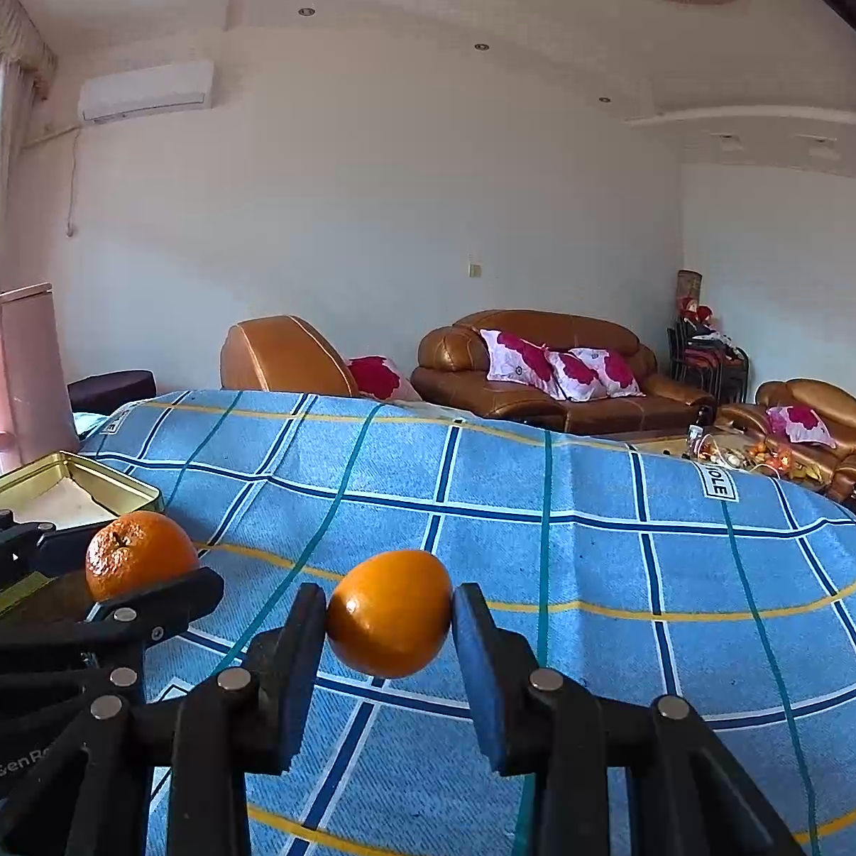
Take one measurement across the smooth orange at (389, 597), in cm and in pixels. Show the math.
Real size ≈ 3.6 cm
Edge pixels: (385, 677), (392, 551)
Size in pixels = √((392 - 385)² + (677 - 551)²) = 126 px
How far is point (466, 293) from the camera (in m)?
2.66
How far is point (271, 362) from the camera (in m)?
1.27
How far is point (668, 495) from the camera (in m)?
0.28
